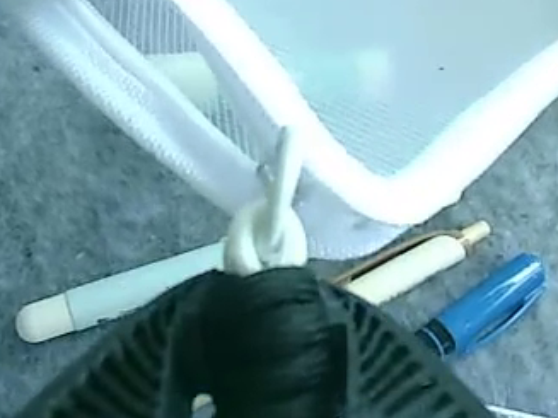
Estimate the camera's range to the spot at [84, 157]. Measure in cm. Answer: 24.6
Depth of the spot at [74, 403] from the viewer? Measure in cm. Answer: 9.7
The spot at [46, 374] — depth? Measure in cm. Answer: 22.2
